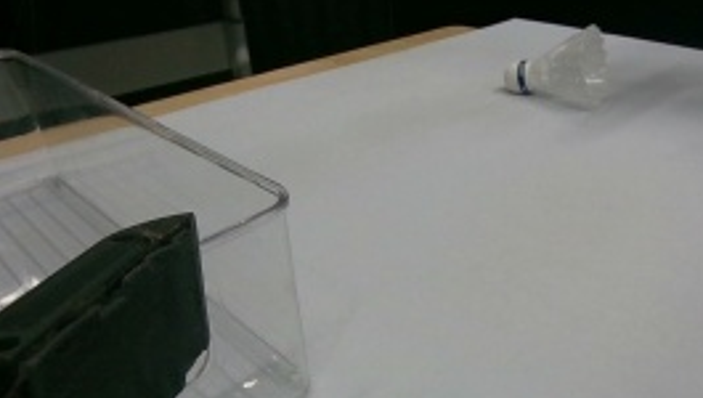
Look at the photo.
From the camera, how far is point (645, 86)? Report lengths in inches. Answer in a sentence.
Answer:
Point (645, 86) has a depth from the camera of 18.7 inches.
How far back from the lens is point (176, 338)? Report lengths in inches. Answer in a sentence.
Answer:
Point (176, 338) is at a depth of 3.4 inches.
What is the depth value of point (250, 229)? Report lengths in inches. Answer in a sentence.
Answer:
From the viewpoint of this photo, point (250, 229) is 6.2 inches away.
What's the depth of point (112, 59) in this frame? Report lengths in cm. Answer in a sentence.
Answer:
Point (112, 59) sits 173.1 centimetres from the camera.
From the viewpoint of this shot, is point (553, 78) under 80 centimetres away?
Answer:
Yes
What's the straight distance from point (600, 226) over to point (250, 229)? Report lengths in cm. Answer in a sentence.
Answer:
Point (600, 226) and point (250, 229) sit about 20.1 centimetres from each other.
